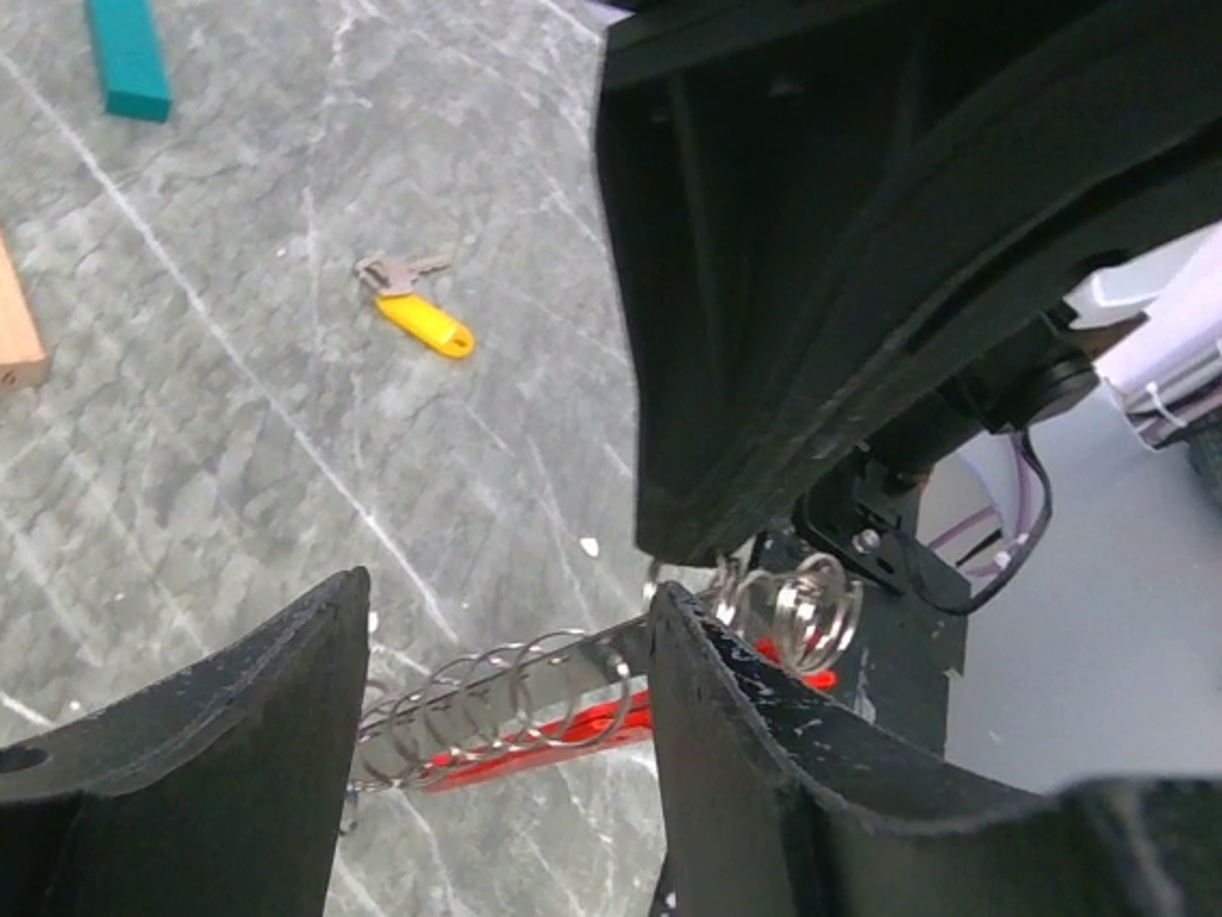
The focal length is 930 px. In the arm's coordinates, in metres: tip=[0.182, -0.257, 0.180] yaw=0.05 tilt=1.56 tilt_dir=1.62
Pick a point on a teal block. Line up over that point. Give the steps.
Teal block: pixel (119, 16)
Spot straight below the gripper: (506, 594)
Offset right in the image ≈ -0.139 m
Offset up in the image ≈ 0.334 m
Image right, in the arm's axes = (cos(yaw), sin(yaw)) = (cos(0.05), sin(0.05)) = (0.999, 0.050)
Image up, in the arm's axes = (-sin(yaw), cos(yaw)) = (-0.050, 0.999)
Move = offset right * image right + offset up * image up = -0.139 * (0.999, 0.050) + 0.334 * (-0.050, 0.999) = (-0.156, 0.327) m
New position = tip + move = (0.182, -0.257) + (-0.156, 0.327) = (0.026, 0.070) m
Distance to move = sqrt((-0.156)^2 + 0.327^2) = 0.362 m
Lined up before the move (within 0.02 m)? 0.362 >= 0.02, so no
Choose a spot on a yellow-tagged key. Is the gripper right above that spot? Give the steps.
Yellow-tagged key: pixel (409, 308)
Spot straight below the gripper: (506, 594)
Offset right in the image ≈ 0.014 m, after correcting for the viewing angle (in raw pixels, the point is left of the landing spot)
Offset up in the image ≈ 0.238 m
Image right, in the arm's axes = (cos(yaw), sin(yaw)) = (cos(0.05), sin(0.05)) = (0.999, 0.050)
Image up, in the arm's axes = (-sin(yaw), cos(yaw)) = (-0.050, 0.999)
Move = offset right * image right + offset up * image up = 0.014 * (0.999, 0.050) + 0.238 * (-0.050, 0.999) = (0.002, 0.238) m
New position = tip + move = (0.182, -0.257) + (0.002, 0.238) = (0.184, -0.019) m
Distance to move = sqrt(0.002^2 + 0.238^2) = 0.238 m
Lined up (within 0.02 m)? 0.238 >= 0.02, so no
